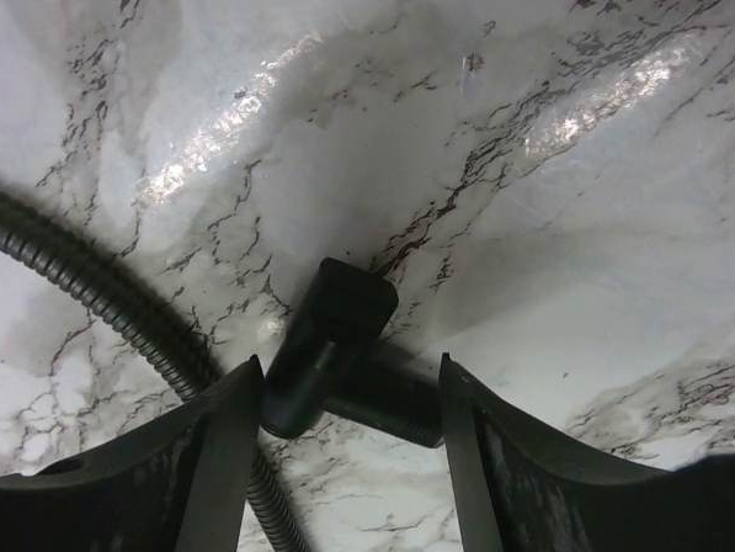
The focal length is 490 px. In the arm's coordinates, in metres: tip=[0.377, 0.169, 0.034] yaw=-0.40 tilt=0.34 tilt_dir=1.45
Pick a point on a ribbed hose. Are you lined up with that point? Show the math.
Ribbed hose: pixel (11, 227)
Where the gripper would land: (351, 362)
Error right in the image ≈ -0.099 m
Error up in the image ≈ 0.041 m
Image right, in the arm's axes = (cos(yaw), sin(yaw)) = (cos(-0.40), sin(-0.40)) = (0.921, -0.389)
Image up, in the arm's axes = (-sin(yaw), cos(yaw)) = (0.389, 0.921)
Move = error right · image right + error up · image up = -0.099 · (0.921, -0.389) + 0.041 · (0.389, 0.921) = (-0.075, 0.076) m
New position = tip + move = (0.377, 0.169) + (-0.075, 0.076) = (0.302, 0.245) m
Distance to move = √((-0.075)² + 0.076²) = 0.107 m
Lined up (within 0.02 m)? 0.107 ≥ 0.02, so no
